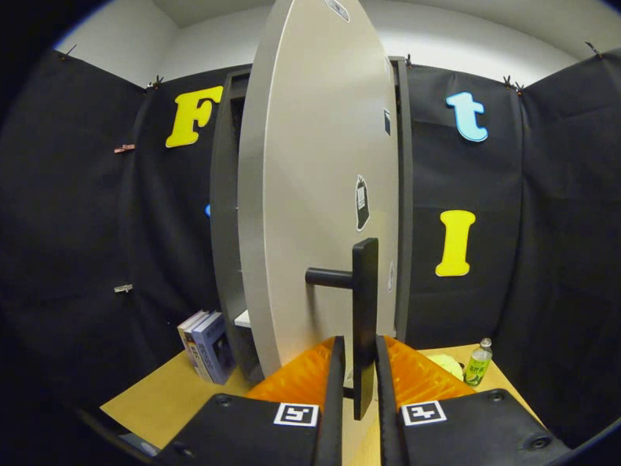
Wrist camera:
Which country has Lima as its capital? Peru
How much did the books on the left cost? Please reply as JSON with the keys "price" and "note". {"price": null, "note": "The photo can't show what the books cost."}
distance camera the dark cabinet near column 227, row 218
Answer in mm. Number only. 542
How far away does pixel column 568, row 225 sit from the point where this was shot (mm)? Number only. 567
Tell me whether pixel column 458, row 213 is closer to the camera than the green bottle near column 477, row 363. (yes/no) No.
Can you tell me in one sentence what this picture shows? A gripper is at the black handle of an open, light-coloured cabinet door, with black cloth, colourful letters and a few items on a table behind it.
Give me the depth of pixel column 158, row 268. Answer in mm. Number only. 925
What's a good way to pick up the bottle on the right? Grip its sides gently, keeping it upright.
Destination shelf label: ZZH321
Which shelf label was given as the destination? ZZH321
